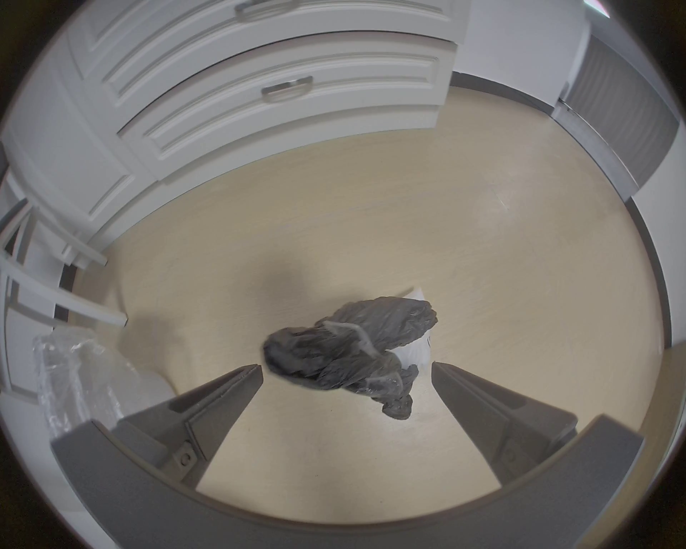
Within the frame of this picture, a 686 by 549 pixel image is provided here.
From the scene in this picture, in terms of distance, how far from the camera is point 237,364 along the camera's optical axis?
0.805 ft

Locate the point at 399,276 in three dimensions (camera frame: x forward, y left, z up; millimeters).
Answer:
(279, -87, -2)

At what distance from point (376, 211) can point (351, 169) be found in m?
0.133

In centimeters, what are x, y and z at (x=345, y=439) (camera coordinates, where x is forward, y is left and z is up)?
(20.0, -0.4, -22.1)

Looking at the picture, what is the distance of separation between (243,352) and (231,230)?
9.52 inches

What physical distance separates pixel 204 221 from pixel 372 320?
0.450 meters

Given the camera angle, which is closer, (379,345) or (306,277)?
(379,345)

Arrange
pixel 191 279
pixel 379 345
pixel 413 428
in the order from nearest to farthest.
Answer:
pixel 379 345, pixel 413 428, pixel 191 279

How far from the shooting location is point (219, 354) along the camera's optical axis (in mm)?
252

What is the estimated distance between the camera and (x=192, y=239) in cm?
34.4

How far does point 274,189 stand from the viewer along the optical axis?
1.215 ft

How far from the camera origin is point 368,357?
3.83 inches

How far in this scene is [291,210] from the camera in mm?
342

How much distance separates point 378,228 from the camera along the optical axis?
312 mm

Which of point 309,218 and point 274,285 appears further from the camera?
point 309,218

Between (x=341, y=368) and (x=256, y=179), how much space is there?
456 millimetres

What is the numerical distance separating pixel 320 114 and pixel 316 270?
1.226ft

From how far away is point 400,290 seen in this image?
0.270m

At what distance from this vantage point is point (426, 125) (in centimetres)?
42.0

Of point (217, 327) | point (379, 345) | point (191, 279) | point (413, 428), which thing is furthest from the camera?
point (191, 279)

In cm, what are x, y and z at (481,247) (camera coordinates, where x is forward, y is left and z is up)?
(28.7, -25.2, 5.0)

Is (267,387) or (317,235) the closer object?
(267,387)

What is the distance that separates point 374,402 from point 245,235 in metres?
0.359
